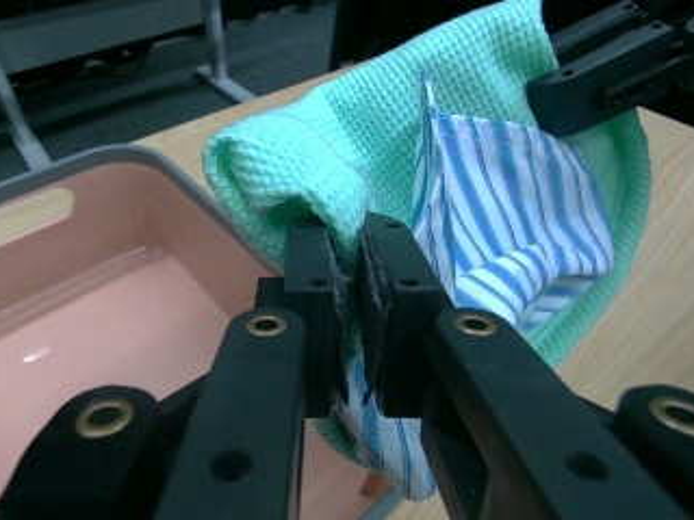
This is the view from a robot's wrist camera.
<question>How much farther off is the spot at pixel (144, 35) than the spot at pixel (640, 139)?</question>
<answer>1.429 meters</answer>
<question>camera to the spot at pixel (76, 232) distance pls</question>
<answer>0.307 meters</answer>
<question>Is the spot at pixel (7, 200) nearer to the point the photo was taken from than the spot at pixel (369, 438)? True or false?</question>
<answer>false</answer>
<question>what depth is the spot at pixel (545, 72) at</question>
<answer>0.154 meters</answer>
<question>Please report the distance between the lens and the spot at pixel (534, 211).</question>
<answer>0.159 meters</answer>
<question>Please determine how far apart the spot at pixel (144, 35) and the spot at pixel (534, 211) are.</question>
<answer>1.823 meters</answer>
